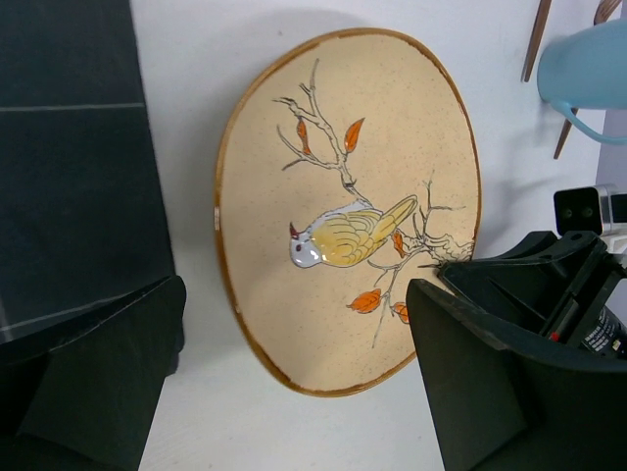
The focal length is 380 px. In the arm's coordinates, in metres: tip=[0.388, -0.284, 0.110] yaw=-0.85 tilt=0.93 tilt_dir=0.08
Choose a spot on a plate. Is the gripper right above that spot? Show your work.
Plate: at (347, 172)
Spot straight below the gripper: (264, 273)
Gap right in the picture ≈ 0.054 m
Gap up in the picture ≈ 0.043 m
Picture right, in the arm's axes = (cos(yaw), sin(yaw)) = (cos(-0.85), sin(-0.85)) = (0.660, -0.751)
Picture up, in the arm's axes = (-sin(yaw), cos(yaw)) = (0.751, 0.660)
Move = gap right × picture right + gap up × picture up = 0.054 × (0.660, -0.751) + 0.043 × (0.751, 0.660) = (0.068, -0.012) m
Target = tip + move = (0.388, -0.284) + (0.068, -0.012) = (0.456, -0.296) m
Distance to move = √(0.068² + (-0.012)²) = 0.069 m
Lined up (within 0.02 m)? 0.069 ≥ 0.02, so no
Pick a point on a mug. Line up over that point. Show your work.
Mug: at (582, 68)
Spot straight below the gripper: (264, 273)
Gap right in the picture ≈ 0.345 m
Gap up in the picture ≈ 0.137 m
Picture right, in the arm's axes = (cos(yaw), sin(yaw)) = (cos(-0.85), sin(-0.85)) = (0.660, -0.751)
Picture up, in the arm's axes = (-sin(yaw), cos(yaw)) = (0.751, 0.660)
Move = gap right × picture right + gap up × picture up = 0.345 × (0.660, -0.751) + 0.137 × (0.751, 0.660) = (0.331, -0.169) m
Target = tip + move = (0.388, -0.284) + (0.331, -0.169) = (0.719, -0.453) m
Distance to move = √(0.331² + (-0.169)²) = 0.372 m
Lined up to begin with (within 0.02 m)? 0.372 ≥ 0.02, so no
